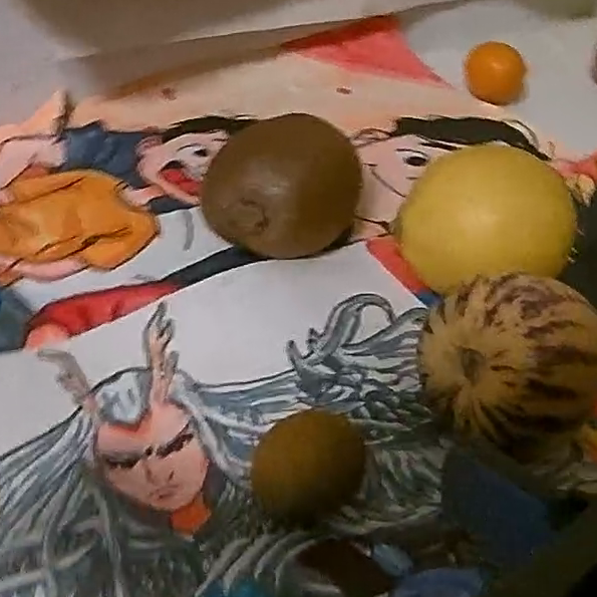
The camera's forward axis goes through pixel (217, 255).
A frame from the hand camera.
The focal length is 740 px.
1. Estimate the camera-relative 3D coordinates of the brown kiwi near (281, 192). Units: mm. Axes: x right, y down, z forward.
[21, -25, 252]
